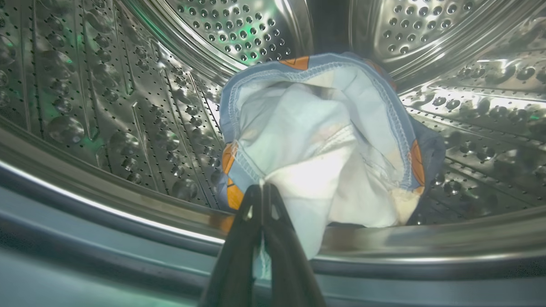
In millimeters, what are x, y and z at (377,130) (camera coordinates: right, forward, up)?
(65, 141, 15)

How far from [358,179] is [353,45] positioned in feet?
0.781

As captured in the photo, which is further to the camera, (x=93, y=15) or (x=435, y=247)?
(x=93, y=15)

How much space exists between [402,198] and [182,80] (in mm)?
293

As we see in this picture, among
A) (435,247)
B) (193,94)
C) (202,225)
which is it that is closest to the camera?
(435,247)

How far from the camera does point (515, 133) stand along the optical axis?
0.637 ft

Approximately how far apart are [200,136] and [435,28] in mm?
313

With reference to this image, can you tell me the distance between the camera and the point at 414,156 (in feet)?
0.465

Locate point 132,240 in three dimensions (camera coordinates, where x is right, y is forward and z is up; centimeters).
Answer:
(-7.4, 11.5, -4.6)

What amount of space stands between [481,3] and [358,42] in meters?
0.131

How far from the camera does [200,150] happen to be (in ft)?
0.891

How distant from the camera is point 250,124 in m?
0.141

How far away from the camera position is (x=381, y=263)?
0.105 m

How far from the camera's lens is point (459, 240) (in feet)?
0.349

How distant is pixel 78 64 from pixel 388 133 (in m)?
0.286

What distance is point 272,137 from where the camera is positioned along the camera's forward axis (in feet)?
0.412

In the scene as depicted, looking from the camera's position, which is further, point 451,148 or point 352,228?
point 451,148

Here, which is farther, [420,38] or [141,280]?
[420,38]

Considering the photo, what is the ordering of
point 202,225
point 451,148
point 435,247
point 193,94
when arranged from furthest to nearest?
point 193,94
point 451,148
point 202,225
point 435,247

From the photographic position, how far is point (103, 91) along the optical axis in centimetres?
22.2

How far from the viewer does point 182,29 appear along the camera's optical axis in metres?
0.310

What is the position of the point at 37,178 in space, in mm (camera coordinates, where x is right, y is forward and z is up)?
(-110, 98, -12)
